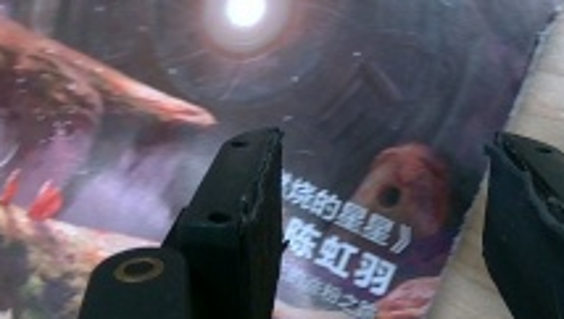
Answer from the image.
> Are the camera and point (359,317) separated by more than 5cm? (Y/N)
Y
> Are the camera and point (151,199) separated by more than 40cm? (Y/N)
N
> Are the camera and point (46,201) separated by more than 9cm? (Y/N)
Y
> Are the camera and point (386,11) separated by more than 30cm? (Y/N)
N
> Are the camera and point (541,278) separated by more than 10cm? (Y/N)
N
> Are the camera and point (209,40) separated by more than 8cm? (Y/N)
Y
